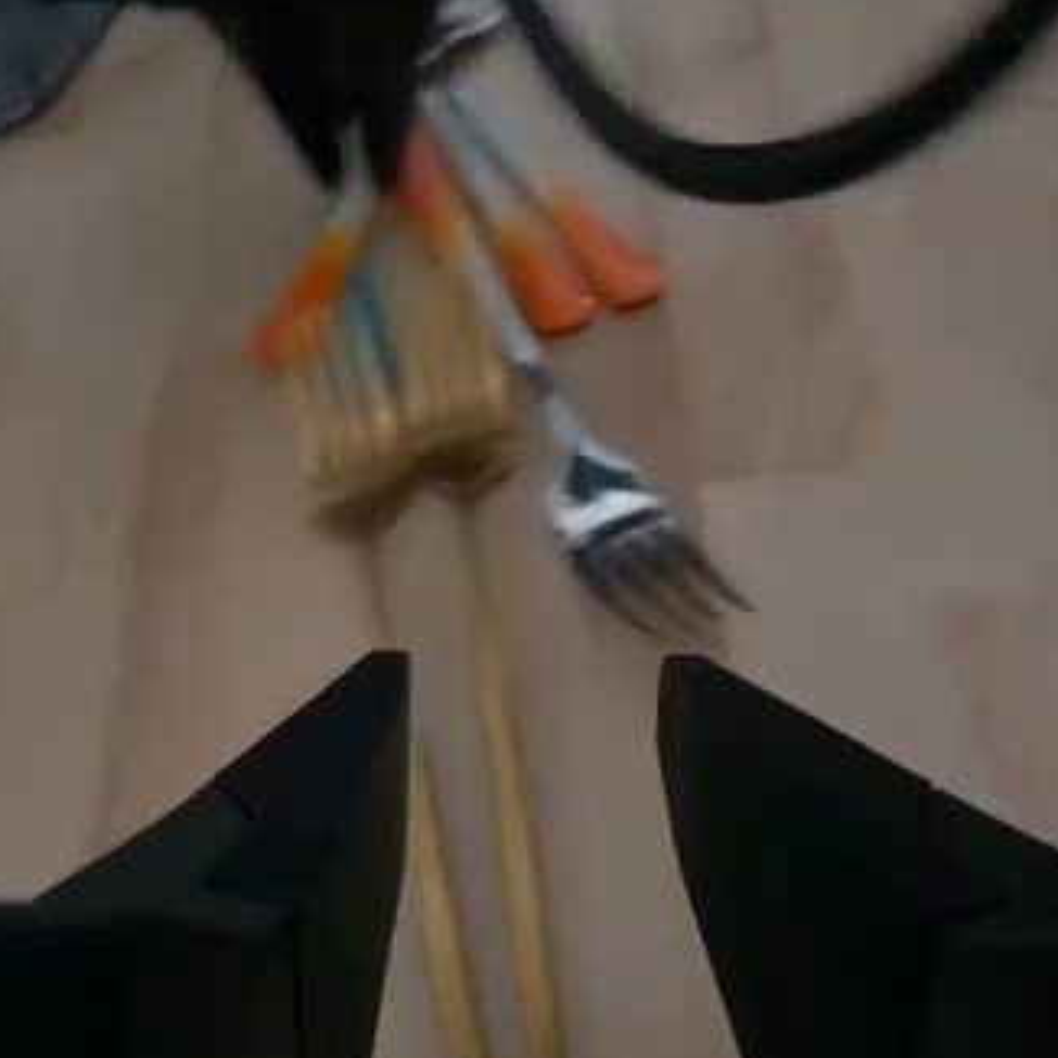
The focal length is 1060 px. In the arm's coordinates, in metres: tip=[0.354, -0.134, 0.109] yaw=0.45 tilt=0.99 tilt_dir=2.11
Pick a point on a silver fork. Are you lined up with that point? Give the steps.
Silver fork: pixel (629, 538)
Spot straight below the gripper: (587, 975)
Offset right in the image ≈ 0.017 m
Offset up in the image ≈ 0.094 m
Image right, in the arm's axes = (cos(yaw), sin(yaw)) = (cos(0.45), sin(0.45)) = (0.900, 0.435)
Image up, in the arm's axes = (-sin(yaw), cos(yaw)) = (-0.435, 0.900)
Move = offset right × image right + offset up × image up = 0.017 × (0.900, 0.435) + 0.094 × (-0.435, 0.900) = (-0.026, 0.092) m
Target = tip + move = (0.354, -0.134) + (-0.026, 0.092) = (0.328, -0.042) m
Length of the move = √((-0.026)² + 0.092²) = 0.096 m
Lined up (within 0.02 m)? 0.096 ≥ 0.02, so no
